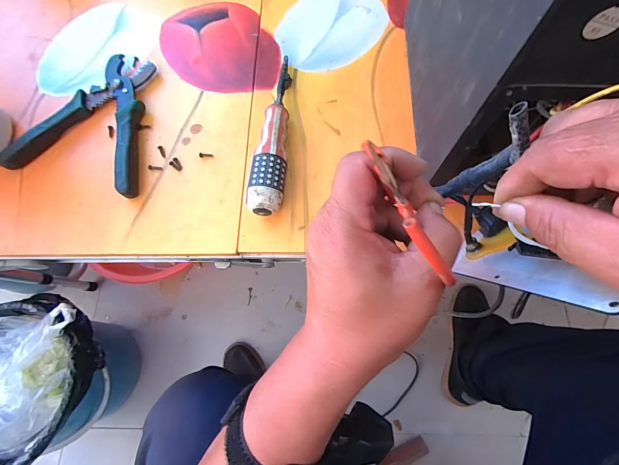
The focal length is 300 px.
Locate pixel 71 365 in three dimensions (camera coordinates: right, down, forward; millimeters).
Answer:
(-422, 235, 568)

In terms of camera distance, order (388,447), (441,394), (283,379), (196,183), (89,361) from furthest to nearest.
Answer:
(441,394)
(89,361)
(196,183)
(388,447)
(283,379)

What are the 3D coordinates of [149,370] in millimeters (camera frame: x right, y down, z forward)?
(-397, 343, 790)

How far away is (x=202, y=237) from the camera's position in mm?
285

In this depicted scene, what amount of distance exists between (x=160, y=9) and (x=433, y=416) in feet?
2.94

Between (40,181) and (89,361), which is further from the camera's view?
(89,361)

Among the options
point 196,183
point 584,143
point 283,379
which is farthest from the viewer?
point 196,183

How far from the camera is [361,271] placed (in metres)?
0.15

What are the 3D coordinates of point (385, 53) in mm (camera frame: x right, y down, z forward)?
(89, -206, 339)

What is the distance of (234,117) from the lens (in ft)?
1.05

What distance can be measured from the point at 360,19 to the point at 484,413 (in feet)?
2.60

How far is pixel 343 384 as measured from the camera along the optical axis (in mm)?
172

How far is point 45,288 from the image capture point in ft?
2.34

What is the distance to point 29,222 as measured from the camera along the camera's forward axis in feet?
1.00

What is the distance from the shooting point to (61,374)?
1.934 ft

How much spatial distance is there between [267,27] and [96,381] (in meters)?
0.68

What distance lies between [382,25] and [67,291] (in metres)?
0.89

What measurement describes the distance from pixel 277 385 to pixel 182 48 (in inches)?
14.53

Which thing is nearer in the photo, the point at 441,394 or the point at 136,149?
the point at 136,149

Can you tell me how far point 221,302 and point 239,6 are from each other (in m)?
0.67

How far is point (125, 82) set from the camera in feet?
1.07

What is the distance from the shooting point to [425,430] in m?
0.69

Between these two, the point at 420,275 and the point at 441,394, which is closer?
the point at 420,275
